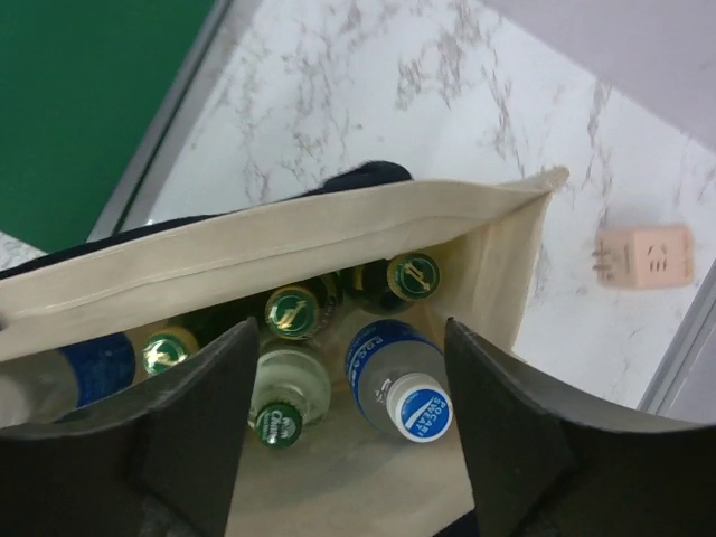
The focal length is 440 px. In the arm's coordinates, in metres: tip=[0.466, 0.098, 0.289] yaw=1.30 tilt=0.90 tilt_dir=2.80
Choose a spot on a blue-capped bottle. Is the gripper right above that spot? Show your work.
Blue-capped bottle: pixel (396, 375)
Where the gripper would land: (330, 307)
Offset right in the picture ≈ 0.035 m
Offset up in the picture ≈ -0.036 m
Picture right, in the arm's axes = (cos(yaw), sin(yaw)) = (cos(1.30), sin(1.30)) = (0.267, 0.964)
Picture up, in the arm's axes = (-sin(yaw), cos(yaw)) = (-0.964, 0.267)
Move = offset right × picture right + offset up × picture up = 0.035 × (0.267, 0.964) + (-0.036) × (-0.964, 0.267) = (0.044, 0.024) m
Goal = tip + move = (0.466, 0.098) + (0.044, 0.024) = (0.510, 0.122) m
Distance to move = √(0.044² + 0.024²) = 0.050 m
Lined up (within 0.02 m)? 0.050 ≥ 0.02, so no
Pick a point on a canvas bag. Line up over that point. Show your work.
Canvas bag: pixel (347, 481)
Where the gripper would land: (330, 307)
Offset right in the picture ≈ 0.007 m
Offset up in the picture ≈ -0.098 m
Picture right, in the arm's axes = (cos(yaw), sin(yaw)) = (cos(1.30), sin(1.30)) = (0.267, 0.964)
Picture up, in the arm's axes = (-sin(yaw), cos(yaw)) = (-0.964, 0.267)
Move = offset right × picture right + offset up × picture up = 0.007 × (0.267, 0.964) + (-0.098) × (-0.964, 0.267) = (0.096, -0.019) m
Goal = tip + move = (0.466, 0.098) + (0.096, -0.019) = (0.562, 0.079) m
Distance to move = √(0.096² + (-0.019)²) = 0.098 m
Lined up to begin with (within 0.02 m)? 0.098 ≥ 0.02, so no
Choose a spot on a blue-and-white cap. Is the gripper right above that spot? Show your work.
Blue-and-white cap: pixel (418, 405)
Where the gripper would land: (330, 307)
Offset right in the picture ≈ 0.039 m
Offset up in the picture ≈ -0.045 m
Picture right, in the arm's axes = (cos(yaw), sin(yaw)) = (cos(1.30), sin(1.30)) = (0.267, 0.964)
Picture up, in the arm's axes = (-sin(yaw), cos(yaw)) = (-0.964, 0.267)
Move = offset right × picture right + offset up × picture up = 0.039 × (0.267, 0.964) + (-0.045) × (-0.964, 0.267) = (0.054, 0.026) m
Goal = tip + move = (0.466, 0.098) + (0.054, 0.026) = (0.520, 0.124) m
Distance to move = √(0.054² + 0.026²) = 0.060 m
Lined up (within 0.02 m)? 0.060 ≥ 0.02, so no
